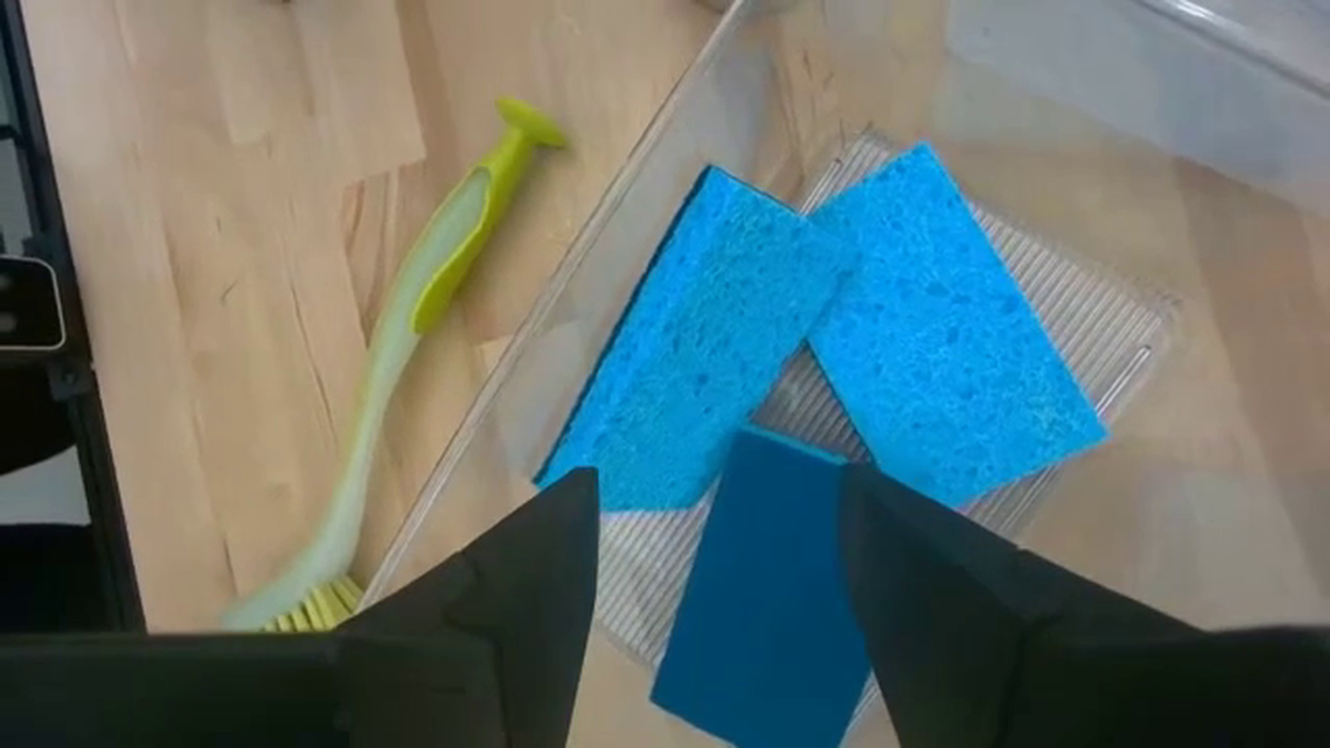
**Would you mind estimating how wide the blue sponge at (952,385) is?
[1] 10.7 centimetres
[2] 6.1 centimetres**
2

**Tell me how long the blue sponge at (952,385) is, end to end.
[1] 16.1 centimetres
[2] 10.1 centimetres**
2

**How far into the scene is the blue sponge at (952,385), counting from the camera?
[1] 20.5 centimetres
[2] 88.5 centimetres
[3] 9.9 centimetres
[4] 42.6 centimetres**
1

